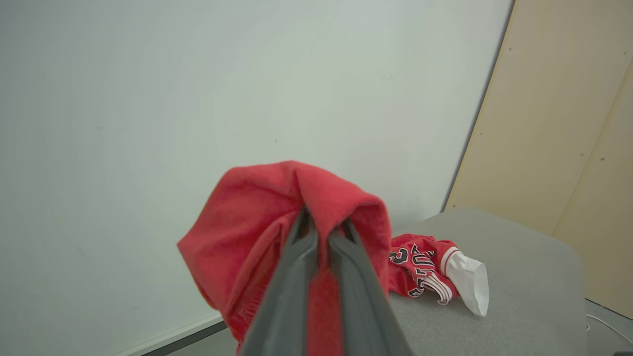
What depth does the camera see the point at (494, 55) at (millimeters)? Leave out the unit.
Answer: 1414
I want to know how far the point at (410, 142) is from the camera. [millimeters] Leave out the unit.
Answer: 1080
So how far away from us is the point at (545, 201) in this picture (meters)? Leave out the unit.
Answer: 1.154
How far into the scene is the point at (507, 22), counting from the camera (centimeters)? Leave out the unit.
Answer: 134.1
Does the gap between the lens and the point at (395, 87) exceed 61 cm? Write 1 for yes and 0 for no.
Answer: 1
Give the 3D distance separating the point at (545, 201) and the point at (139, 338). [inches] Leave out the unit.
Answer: 66.7
